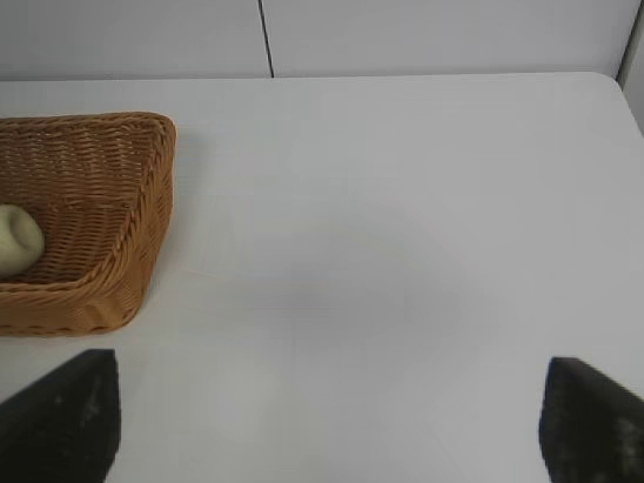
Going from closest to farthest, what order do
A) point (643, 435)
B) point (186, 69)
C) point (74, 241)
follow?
point (643, 435), point (74, 241), point (186, 69)

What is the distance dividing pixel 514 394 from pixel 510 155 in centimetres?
24.4

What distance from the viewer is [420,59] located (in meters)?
0.67

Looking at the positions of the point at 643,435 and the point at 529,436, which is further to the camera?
the point at 529,436

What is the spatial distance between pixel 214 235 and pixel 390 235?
0.477 feet

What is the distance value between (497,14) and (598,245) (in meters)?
0.28

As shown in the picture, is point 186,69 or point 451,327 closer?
point 451,327

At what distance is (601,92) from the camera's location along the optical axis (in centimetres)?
60.7

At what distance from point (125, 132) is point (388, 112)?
10.14 inches

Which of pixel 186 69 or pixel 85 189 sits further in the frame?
pixel 186 69

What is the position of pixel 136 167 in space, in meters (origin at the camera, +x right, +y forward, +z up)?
(-0.152, 0.504, 0.061)

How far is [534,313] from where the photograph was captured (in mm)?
427

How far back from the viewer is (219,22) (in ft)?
2.15

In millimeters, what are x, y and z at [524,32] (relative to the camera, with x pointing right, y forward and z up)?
(212, 636, 219)

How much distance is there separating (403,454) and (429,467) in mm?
16

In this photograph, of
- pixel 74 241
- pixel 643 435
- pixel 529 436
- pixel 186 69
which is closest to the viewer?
pixel 643 435

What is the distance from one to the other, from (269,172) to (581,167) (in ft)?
0.91

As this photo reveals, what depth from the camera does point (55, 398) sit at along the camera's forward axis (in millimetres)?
97

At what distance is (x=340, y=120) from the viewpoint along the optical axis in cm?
60.8

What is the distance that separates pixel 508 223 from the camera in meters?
0.49

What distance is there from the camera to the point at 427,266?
46.4 centimetres

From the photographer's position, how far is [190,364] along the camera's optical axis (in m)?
0.42

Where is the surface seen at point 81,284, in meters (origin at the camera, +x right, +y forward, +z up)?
(-0.153, 0.393, -0.028)
